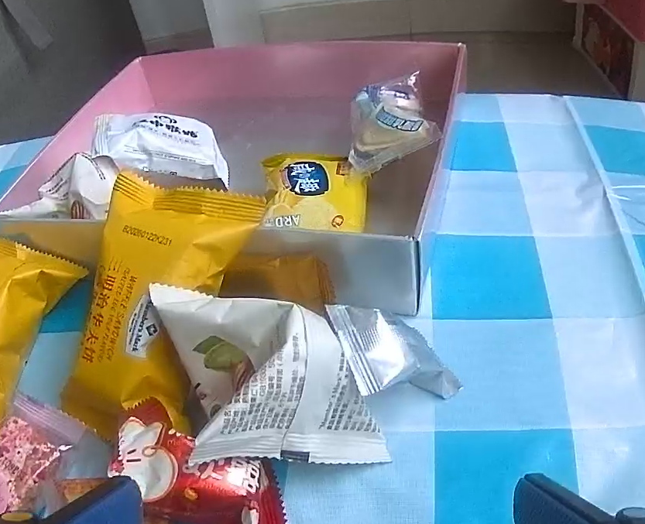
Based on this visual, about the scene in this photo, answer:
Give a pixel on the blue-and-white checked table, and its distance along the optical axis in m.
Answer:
(526, 300), 0.254 m

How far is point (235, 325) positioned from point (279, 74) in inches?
10.34

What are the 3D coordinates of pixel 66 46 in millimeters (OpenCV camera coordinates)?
(-414, -368, 839)

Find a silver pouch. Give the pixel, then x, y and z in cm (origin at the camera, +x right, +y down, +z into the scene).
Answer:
(387, 351), at (2.3, 3.1, 20.2)

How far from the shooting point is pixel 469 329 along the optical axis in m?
0.247

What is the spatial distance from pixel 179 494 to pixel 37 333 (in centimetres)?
16.2

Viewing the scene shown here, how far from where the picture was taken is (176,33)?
3.909 ft

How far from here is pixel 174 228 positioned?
0.220m

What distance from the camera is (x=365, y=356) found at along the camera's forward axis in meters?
0.197

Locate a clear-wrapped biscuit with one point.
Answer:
(391, 118)

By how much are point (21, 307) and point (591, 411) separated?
26.9 centimetres

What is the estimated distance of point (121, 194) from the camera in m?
0.238

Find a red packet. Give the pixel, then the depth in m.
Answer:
(193, 478), 0.177 m

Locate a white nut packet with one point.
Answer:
(271, 385)

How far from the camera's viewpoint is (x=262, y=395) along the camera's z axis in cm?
17.5

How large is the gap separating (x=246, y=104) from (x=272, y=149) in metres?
0.071

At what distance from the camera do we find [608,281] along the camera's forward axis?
0.840 ft

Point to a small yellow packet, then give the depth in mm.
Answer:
(315, 192), 284 mm

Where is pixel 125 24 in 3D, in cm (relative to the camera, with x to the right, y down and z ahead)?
(-39.8, -50.0, 107.0)

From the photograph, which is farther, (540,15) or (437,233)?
(540,15)

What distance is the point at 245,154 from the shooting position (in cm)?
36.8

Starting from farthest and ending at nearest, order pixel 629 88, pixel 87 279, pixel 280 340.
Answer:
pixel 629 88 > pixel 87 279 > pixel 280 340

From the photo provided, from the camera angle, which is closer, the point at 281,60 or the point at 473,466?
the point at 473,466
